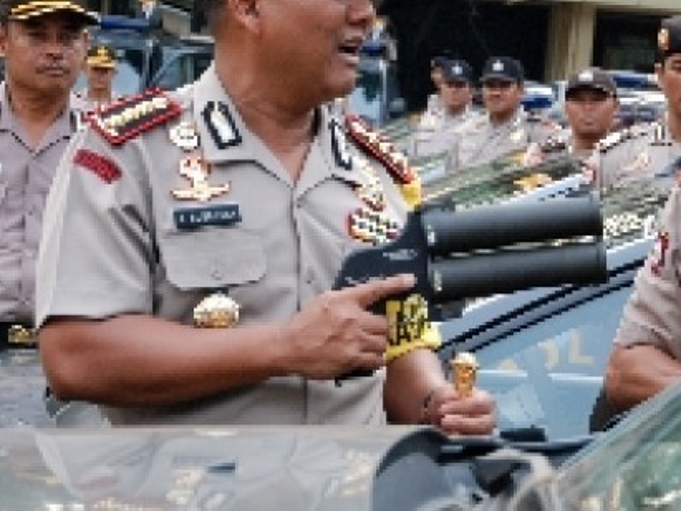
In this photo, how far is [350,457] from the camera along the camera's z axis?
242 centimetres

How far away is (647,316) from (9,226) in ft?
9.70

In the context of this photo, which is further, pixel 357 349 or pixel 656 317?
pixel 656 317

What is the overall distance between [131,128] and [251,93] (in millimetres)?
212

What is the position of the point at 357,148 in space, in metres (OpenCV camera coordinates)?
(0.03, -0.17, 3.95)

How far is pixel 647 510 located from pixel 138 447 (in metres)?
0.55

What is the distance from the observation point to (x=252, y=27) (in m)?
3.73

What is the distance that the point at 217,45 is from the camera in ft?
12.5

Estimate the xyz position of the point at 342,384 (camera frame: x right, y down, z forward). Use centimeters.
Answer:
(0, 19, 365)

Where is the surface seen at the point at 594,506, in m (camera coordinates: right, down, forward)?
(0.23, 0.23, 2.29)

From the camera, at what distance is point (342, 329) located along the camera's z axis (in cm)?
336

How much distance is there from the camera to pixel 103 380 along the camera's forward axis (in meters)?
3.53

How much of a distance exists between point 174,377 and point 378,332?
307mm

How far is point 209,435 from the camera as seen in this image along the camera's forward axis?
2559 mm

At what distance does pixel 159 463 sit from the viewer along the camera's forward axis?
2.38m

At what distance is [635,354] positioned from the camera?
453 centimetres

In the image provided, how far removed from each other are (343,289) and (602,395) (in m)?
1.59

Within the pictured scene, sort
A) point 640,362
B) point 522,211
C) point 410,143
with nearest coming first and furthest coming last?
1. point 522,211
2. point 640,362
3. point 410,143

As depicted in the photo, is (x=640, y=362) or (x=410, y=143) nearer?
(x=640, y=362)

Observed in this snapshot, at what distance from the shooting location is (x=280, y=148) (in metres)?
3.78

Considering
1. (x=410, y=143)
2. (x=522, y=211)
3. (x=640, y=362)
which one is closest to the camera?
(x=522, y=211)

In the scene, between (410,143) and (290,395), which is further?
(410,143)

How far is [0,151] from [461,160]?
28.1ft
